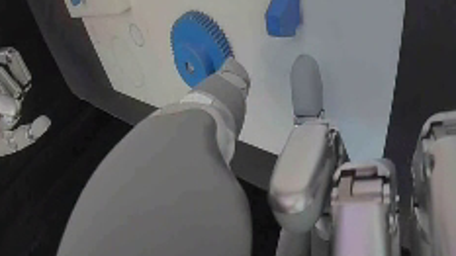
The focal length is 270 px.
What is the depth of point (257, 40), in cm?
19.4
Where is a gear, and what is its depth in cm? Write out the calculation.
Position in the image: (196, 38)
Edges: (174, 62), (219, 27)
Apparent size = sqrt((219 - 174)^2 + (62 - 27)^2) = 57 px
Physical size ≈ 4.7 cm
Depth = focal length * physical size / apparent size = 270 * 4.7 / 57 = 22.3 cm
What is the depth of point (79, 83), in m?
0.498
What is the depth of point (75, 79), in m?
0.496
